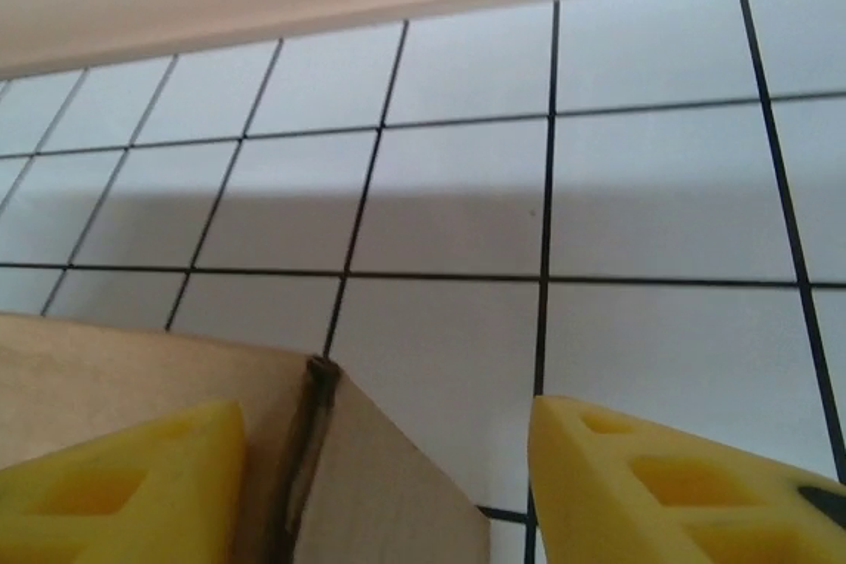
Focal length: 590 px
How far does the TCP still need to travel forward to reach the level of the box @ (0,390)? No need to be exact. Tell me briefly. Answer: The box @ (0,390) is 2 cm ahead.
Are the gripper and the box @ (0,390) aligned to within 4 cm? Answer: Nope.
